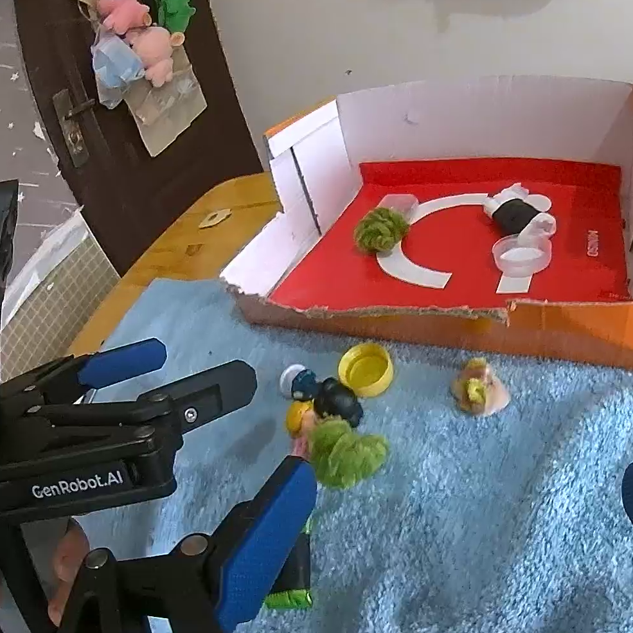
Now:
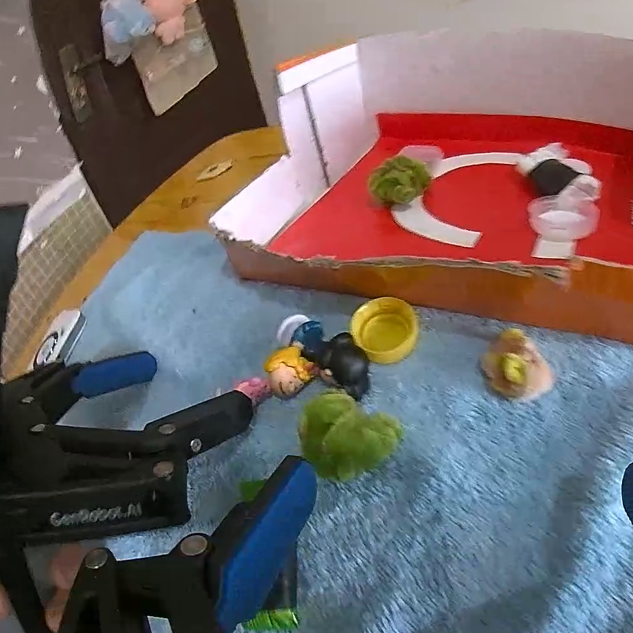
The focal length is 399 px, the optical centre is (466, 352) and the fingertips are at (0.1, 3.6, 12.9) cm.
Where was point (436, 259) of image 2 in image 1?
[406, 308]
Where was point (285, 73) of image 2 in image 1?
[274, 138]
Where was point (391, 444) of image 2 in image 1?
[382, 456]
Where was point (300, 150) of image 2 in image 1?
[292, 205]
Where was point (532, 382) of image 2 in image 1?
[490, 401]
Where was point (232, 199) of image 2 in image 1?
[237, 255]
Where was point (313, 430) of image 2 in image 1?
[320, 451]
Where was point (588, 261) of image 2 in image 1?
[521, 302]
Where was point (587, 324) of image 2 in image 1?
[539, 348]
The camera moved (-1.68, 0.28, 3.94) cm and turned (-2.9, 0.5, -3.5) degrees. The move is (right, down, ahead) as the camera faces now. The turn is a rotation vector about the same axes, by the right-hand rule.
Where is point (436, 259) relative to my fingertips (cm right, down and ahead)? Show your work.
Match in image 1: (406, 308)
Lens distortion: small
Corrected for the turn = (406, 308) rotated by (2.9, -0.5, 3.5) degrees = (405, 284)
Parallax in x = 405 − 436 = -31 px
Pixels from centre = 405 − 466 = -61 px
Depth = (focal length × move right − pixels from centre × move ahead) / parallax = (399 × (-1.68) − (-61) × 3.94) / (-31) = (-670.32 − (-240.34)) / (-31) = -429.98 / (-31) = 13.9 cm
Right of the camera = (x − centre x) × depth / focal length = (436 − 466) × 13.9 / 399 = -1.0 cm
Down from the camera = (y − centre y) × depth / focal length = (259 − 352) × 13.9 / 399 = -3.2 cm
Offset = (right, down, depth) − fingertips = (-1.0, -3.2, 13.9) − (0.1, 3.6, 12.9) = (-1.1, -6.8, 1.0) cm
Between the fingers? no
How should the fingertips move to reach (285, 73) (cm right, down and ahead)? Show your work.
Match in image 1: (274, 138)
Lens distortion: too large to triangulate
Depth by eye ≈ 20.1 cm
Right of the camera ≈ -12.3 cm
Down from the camera ≈ -19.0 cm
Offset = (right, down, depth) − fingertips = (-12.3, -19.0, 20.1) − (0.1, 3.6, 12.9) = (-12.4, -22.6, 7.2) cm
Between the fingers? no
